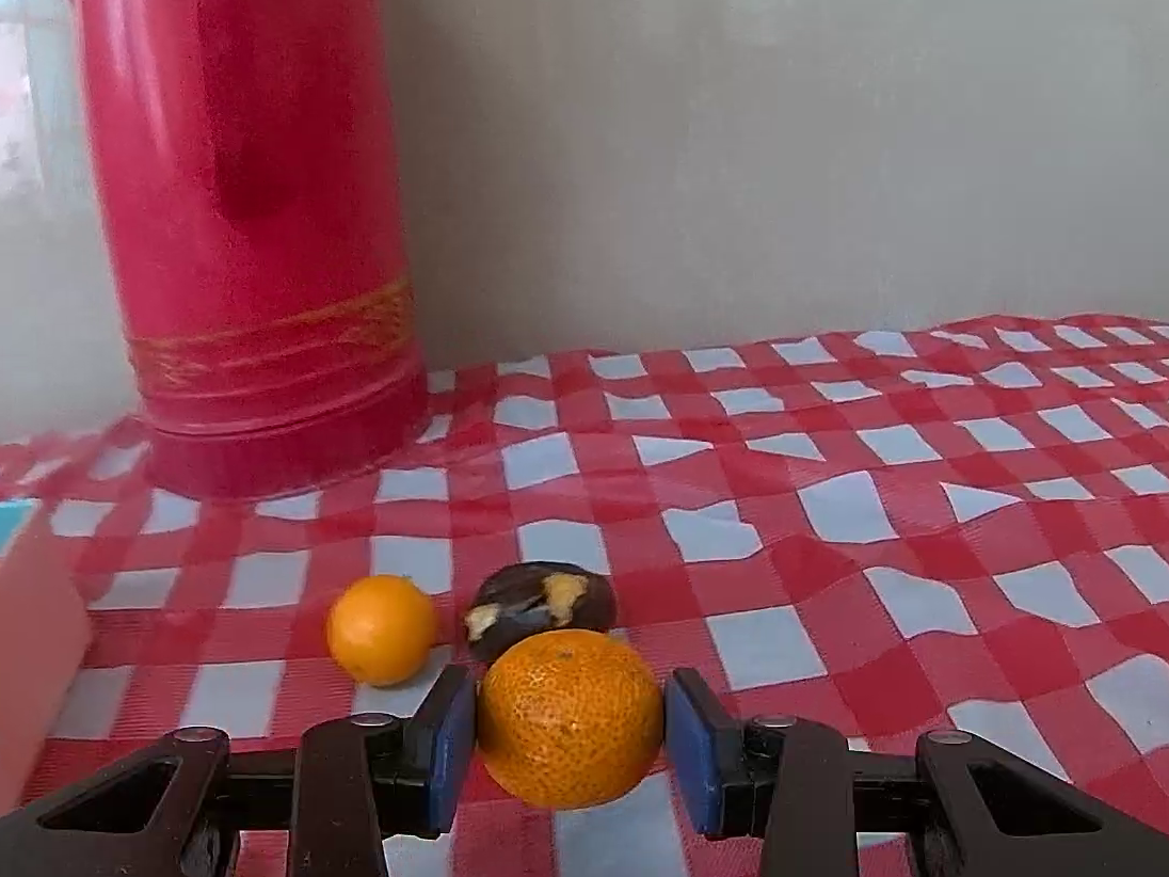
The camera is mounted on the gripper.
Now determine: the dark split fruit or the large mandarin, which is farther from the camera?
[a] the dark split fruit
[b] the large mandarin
a
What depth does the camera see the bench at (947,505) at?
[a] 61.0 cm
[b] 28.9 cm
b
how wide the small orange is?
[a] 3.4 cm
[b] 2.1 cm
a
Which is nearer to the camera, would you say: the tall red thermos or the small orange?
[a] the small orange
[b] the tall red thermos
a
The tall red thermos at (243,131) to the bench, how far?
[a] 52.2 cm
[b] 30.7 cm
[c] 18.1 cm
b
